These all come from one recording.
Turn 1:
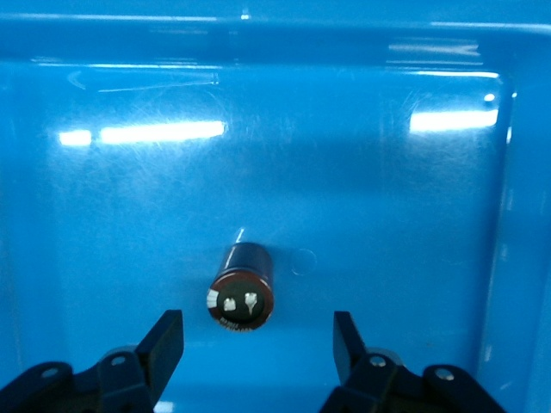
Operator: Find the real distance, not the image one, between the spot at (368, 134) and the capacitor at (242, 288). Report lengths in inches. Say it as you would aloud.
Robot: four inches
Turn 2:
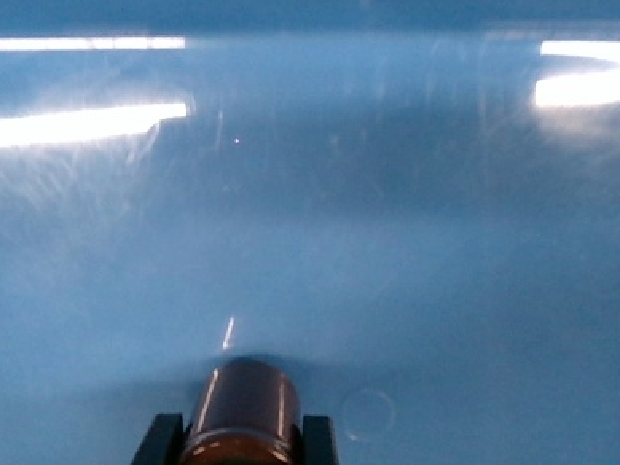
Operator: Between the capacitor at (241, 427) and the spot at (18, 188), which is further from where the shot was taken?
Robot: the spot at (18, 188)
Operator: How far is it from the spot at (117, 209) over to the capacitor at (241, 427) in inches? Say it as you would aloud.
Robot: three inches
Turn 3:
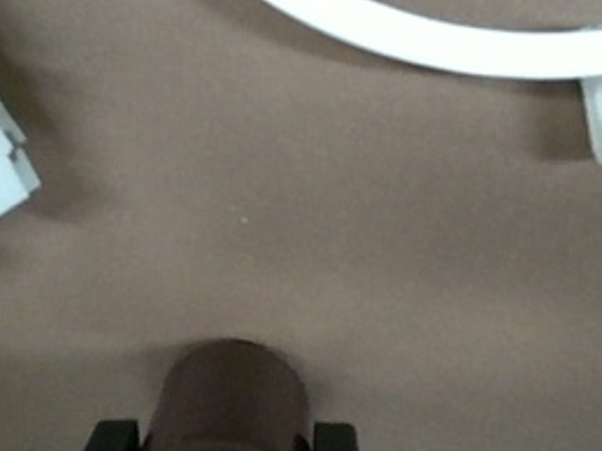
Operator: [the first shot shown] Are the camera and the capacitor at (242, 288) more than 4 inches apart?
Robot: yep
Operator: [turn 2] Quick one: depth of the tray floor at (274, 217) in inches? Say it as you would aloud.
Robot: seven inches
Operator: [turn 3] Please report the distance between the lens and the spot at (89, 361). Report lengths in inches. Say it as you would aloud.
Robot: seven inches
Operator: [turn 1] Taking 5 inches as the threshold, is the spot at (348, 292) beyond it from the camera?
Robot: yep
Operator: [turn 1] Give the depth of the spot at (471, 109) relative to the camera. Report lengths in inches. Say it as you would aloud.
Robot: seven inches
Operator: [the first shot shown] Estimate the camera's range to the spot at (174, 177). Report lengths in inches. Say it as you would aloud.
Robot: seven inches
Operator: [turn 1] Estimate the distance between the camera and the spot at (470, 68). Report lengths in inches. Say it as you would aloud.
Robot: seven inches
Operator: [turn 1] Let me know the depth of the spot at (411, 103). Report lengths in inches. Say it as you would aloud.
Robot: seven inches
